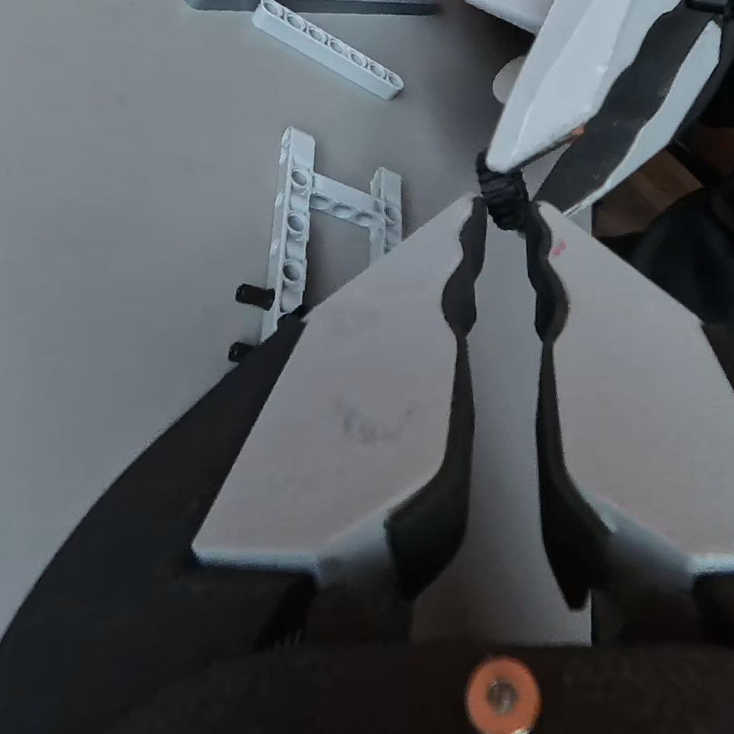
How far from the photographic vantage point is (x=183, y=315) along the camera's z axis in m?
0.166

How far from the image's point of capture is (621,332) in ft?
0.285

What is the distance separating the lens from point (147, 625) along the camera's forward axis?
69mm

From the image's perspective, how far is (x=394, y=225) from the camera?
202 millimetres

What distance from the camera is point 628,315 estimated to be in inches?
3.52
